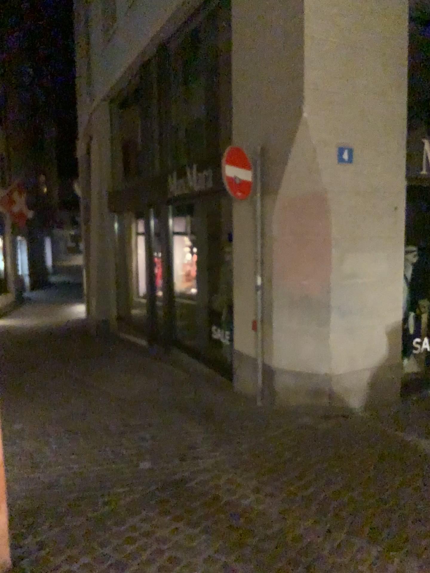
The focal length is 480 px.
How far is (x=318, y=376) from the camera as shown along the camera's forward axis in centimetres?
475

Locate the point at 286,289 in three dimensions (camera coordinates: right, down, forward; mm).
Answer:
(727, 86, 4848)

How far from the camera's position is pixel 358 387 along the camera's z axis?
4.79 metres

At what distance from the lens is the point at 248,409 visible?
4.86 meters

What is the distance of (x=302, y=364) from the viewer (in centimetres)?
480

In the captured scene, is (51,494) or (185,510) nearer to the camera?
(185,510)

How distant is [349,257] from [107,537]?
3252 mm

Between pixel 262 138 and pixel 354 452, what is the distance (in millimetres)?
3036

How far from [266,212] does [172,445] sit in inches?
94.3

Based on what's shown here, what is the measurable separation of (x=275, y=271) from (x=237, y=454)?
1.88 metres

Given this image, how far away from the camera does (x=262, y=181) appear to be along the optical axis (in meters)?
4.98

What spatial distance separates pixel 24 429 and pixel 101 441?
2.91ft

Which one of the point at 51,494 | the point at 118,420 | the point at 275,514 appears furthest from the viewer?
the point at 118,420

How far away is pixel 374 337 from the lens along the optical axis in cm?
489

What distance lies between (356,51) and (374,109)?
56 centimetres

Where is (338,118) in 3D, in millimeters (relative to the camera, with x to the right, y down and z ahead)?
(1155, -1505, 4508)

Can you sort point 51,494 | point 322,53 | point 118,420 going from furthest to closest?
point 118,420 → point 322,53 → point 51,494

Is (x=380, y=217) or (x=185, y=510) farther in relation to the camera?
(x=380, y=217)

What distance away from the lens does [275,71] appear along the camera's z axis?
456 cm

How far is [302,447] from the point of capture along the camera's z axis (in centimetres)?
392

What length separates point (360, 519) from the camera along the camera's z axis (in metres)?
2.93

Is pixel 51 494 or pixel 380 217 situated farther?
pixel 380 217

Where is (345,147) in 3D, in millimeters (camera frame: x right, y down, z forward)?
(1239, -1255, 4586)
